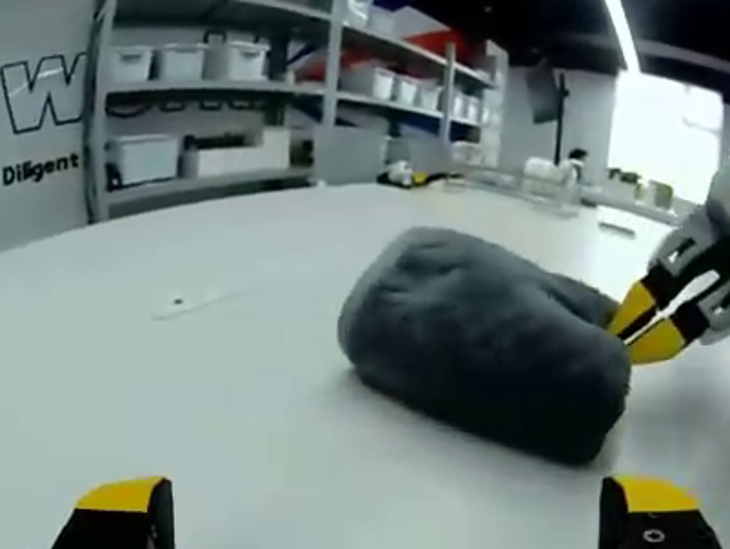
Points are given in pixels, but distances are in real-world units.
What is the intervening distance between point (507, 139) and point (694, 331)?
5736 mm

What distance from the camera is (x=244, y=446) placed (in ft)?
0.601

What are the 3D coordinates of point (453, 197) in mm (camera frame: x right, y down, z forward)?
(270, -243, 1162)

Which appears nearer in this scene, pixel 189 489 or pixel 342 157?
pixel 189 489

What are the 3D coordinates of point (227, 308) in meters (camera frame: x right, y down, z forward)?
(-0.129, 0.029, 0.345)

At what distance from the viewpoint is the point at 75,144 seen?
177.5 cm

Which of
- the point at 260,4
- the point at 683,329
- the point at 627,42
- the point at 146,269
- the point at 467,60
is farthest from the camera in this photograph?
the point at 467,60

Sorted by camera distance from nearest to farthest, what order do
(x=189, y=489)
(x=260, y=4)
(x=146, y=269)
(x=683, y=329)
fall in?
(x=189, y=489) < (x=683, y=329) < (x=146, y=269) < (x=260, y=4)

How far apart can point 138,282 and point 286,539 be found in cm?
36.7

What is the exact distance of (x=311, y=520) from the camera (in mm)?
143

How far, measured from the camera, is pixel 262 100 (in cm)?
272.4

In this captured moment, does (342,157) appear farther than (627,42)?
No

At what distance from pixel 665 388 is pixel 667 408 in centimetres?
3.2

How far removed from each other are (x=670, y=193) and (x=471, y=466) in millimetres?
3938

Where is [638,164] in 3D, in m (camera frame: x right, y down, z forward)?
(3.839, -1.694, 4.346)

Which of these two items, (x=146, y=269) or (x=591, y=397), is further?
(x=146, y=269)

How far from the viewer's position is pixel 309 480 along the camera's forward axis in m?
0.165

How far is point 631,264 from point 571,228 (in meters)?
0.289

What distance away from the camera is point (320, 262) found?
48.3 cm

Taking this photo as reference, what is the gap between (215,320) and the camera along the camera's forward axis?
0.320 m

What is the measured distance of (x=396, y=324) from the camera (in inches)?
8.58

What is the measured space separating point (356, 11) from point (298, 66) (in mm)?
684

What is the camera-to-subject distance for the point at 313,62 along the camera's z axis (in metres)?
2.890
